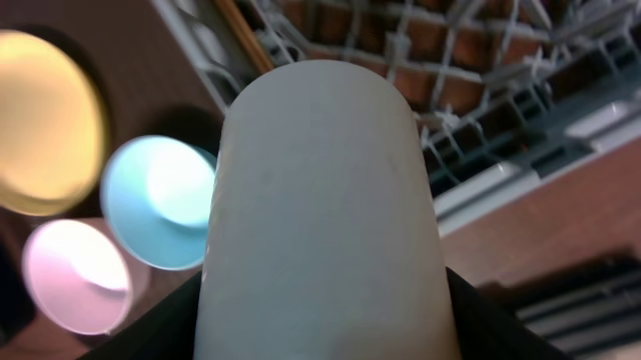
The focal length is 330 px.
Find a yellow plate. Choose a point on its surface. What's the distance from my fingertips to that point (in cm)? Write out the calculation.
Where the fingertips would meet: pixel (316, 297), depth ≈ 9.5 cm
Yellow plate: pixel (52, 114), depth ≈ 34.1 cm
Ahead = object depth - fingertip depth = 34.1 - 9.5 = 24.6 cm
Right of the fingertips ≈ -28.1 cm
Down from the fingertips ≈ -10.3 cm
Total distance = sqrt(ahead^2 + right^2 + down^2) = sqrt(24.6^2 + (-28.1)^2 + (-10.3)^2) = 38.7 cm
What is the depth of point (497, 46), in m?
0.240
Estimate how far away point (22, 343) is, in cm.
40.8
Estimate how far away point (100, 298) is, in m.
0.357
